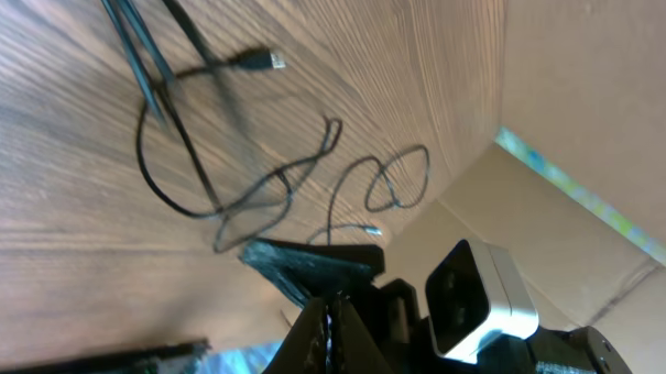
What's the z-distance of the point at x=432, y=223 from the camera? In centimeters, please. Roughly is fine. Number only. 100
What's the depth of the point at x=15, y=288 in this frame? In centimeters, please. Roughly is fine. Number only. 32
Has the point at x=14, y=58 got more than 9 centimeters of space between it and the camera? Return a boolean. True
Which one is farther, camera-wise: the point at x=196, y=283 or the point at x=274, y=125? point at x=196, y=283
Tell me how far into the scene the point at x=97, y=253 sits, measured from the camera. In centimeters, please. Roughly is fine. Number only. 35
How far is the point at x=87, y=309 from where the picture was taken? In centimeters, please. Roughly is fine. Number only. 40
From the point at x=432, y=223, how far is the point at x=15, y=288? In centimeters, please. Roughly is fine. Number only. 89
